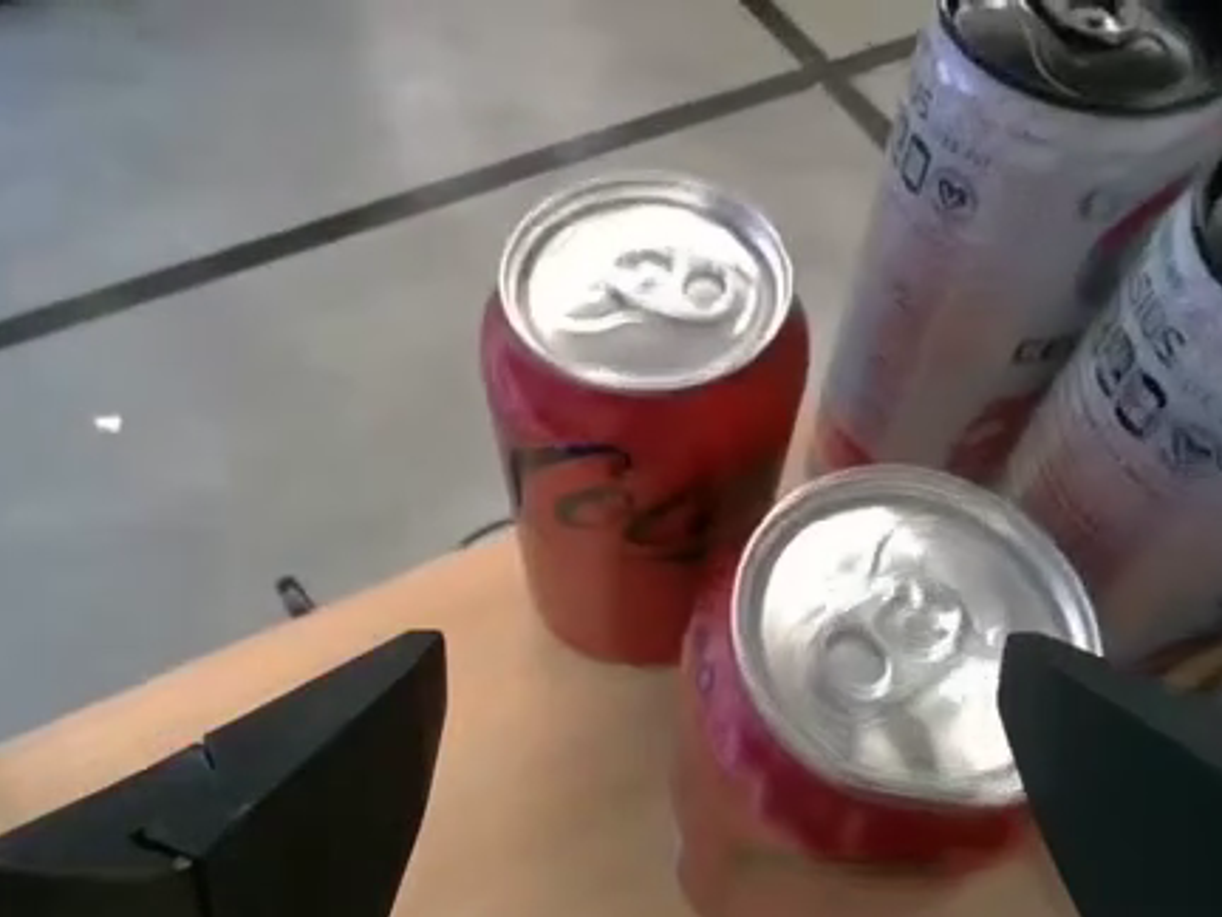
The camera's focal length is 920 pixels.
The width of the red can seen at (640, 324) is 6cm.
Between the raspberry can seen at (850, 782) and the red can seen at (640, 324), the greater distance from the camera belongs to the red can.
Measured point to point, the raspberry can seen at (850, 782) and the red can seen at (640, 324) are 9cm apart.
